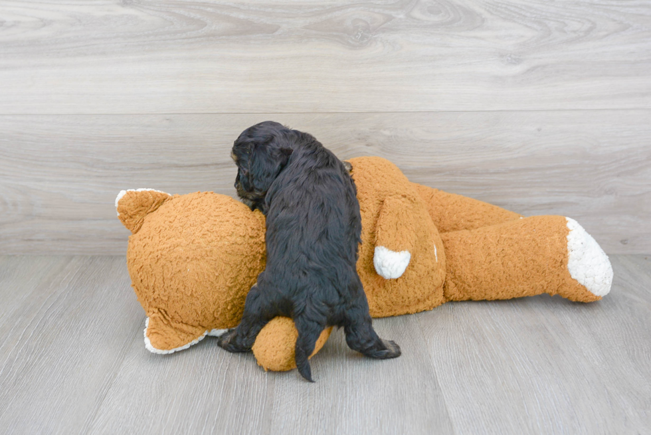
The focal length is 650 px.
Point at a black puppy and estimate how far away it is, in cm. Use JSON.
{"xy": [303, 243], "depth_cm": 72.3}
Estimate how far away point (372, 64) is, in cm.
93.0
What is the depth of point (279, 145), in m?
0.770
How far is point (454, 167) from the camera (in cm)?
98.6
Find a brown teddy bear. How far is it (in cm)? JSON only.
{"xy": [391, 260], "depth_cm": 77.4}
